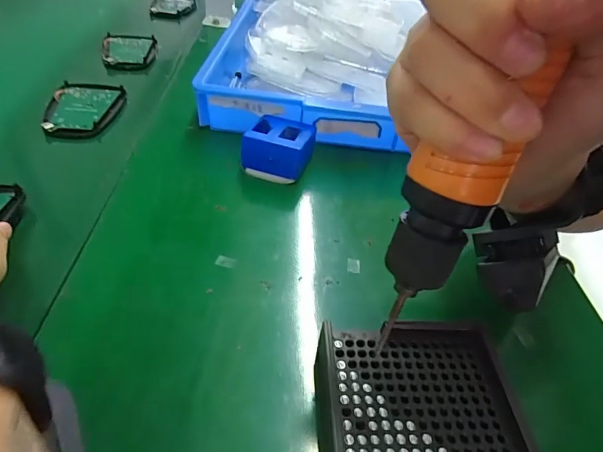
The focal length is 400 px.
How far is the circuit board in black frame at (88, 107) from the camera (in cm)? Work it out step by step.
Endpoints: (44, 110), (121, 110)
True span ≈ 7.3 cm
Span in pixels = 121 - 44 = 77 px
Depth = focal length * true span / span in pixels = 400 * 7.3 / 77 = 37.9 cm
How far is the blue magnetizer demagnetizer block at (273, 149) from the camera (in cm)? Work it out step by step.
Endpoints: (241, 140), (311, 157)
True span ≈ 6.1 cm
Span in pixels = sqrt((311 - 241)^2 + (157 - 140)^2) = 72 px
Depth = focal length * true span / span in pixels = 400 * 6.1 / 72 = 33.9 cm
